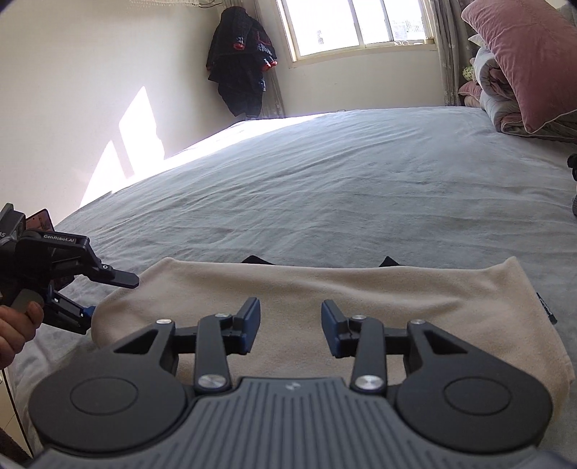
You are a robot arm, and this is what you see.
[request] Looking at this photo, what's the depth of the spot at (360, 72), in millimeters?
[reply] 2078 mm from the camera.
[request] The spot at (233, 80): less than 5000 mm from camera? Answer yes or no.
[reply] yes
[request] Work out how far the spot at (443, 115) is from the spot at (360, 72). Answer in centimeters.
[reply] It's about 154.7 cm.
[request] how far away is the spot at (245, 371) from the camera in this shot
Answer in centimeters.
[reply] It's roughly 15.5 cm from the lens.
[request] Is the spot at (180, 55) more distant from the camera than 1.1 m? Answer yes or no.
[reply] yes
